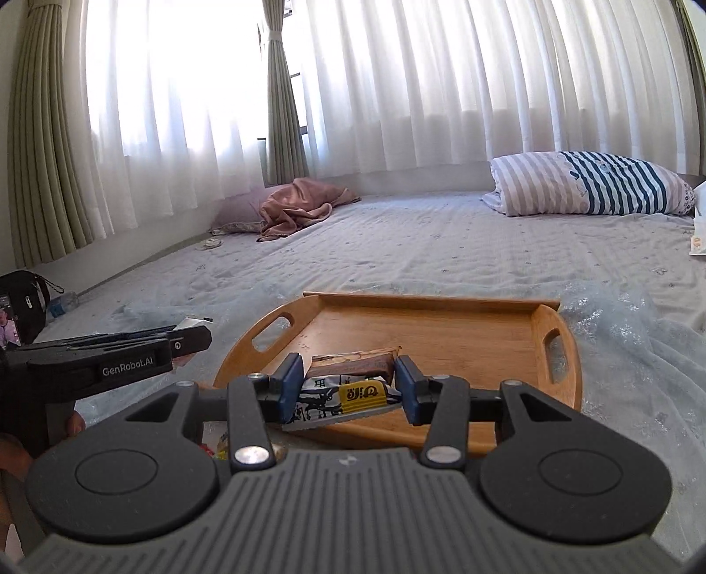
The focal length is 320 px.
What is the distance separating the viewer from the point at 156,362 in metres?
0.157

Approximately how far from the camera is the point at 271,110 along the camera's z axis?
1.529 m

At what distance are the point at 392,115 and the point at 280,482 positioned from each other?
1.720m

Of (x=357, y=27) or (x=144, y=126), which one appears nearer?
(x=144, y=126)

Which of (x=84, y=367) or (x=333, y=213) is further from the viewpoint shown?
(x=333, y=213)

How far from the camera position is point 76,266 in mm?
806

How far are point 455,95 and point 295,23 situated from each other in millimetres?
1005

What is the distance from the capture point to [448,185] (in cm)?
155.1

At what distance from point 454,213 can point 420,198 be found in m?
0.425

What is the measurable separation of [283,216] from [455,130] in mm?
936

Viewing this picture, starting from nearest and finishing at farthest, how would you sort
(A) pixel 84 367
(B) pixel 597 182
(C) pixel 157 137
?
(A) pixel 84 367
(B) pixel 597 182
(C) pixel 157 137

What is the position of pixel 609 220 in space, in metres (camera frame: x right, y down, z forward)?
(0.824, -0.194, 0.790)

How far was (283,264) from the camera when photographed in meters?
0.790

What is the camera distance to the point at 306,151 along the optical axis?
1.730 m

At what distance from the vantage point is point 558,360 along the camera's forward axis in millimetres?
277

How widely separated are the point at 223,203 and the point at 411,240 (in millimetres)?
982

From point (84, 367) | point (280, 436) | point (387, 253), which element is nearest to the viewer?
point (84, 367)

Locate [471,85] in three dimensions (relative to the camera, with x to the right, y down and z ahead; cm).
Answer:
(58.2, -93.2, 129.5)

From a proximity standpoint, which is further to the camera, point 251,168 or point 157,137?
point 251,168

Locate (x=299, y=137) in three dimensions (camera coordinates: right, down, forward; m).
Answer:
(-0.266, -0.781, 1.655)

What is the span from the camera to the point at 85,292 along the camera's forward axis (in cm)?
84.5

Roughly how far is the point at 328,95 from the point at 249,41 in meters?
0.562

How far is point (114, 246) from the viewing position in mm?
947
